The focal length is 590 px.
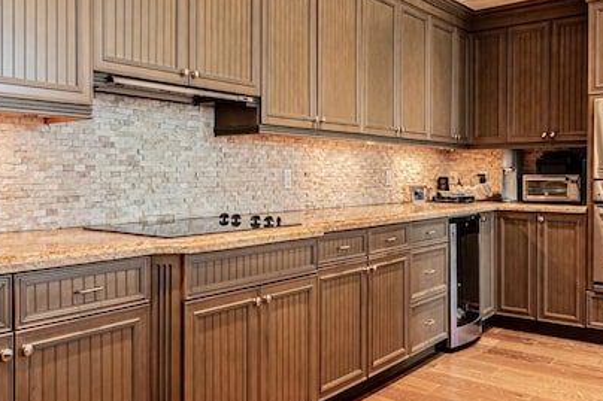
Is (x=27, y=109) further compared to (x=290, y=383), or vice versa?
(x=290, y=383)

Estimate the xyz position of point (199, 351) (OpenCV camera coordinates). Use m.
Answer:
(-0.37, 0.54, 2.09)

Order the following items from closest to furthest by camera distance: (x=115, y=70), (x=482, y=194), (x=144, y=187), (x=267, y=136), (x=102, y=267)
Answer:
(x=102, y=267) < (x=115, y=70) < (x=144, y=187) < (x=267, y=136) < (x=482, y=194)

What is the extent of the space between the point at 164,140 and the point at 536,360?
2813 millimetres

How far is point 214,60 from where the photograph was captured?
267 centimetres

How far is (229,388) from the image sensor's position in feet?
7.27

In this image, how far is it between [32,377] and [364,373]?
6.23ft

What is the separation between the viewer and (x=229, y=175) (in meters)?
3.23

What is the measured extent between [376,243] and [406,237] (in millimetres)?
357

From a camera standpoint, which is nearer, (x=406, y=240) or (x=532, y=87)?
(x=406, y=240)

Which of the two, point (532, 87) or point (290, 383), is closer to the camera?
point (290, 383)

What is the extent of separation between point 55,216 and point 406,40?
2.81 meters

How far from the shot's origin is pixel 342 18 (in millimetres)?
3531

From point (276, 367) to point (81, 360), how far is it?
0.89 meters

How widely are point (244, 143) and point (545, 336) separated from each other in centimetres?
286

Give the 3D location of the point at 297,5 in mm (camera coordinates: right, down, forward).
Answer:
(-23, -1061, 3167)

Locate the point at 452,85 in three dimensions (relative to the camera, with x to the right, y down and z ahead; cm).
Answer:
(124, -94, 488)

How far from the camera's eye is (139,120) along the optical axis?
2709 mm

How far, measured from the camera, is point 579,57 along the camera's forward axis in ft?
15.2

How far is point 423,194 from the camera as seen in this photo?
492 cm

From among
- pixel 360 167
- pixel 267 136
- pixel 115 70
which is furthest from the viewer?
pixel 360 167

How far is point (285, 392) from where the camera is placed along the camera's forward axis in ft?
8.18

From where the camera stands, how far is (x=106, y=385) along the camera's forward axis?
1861mm
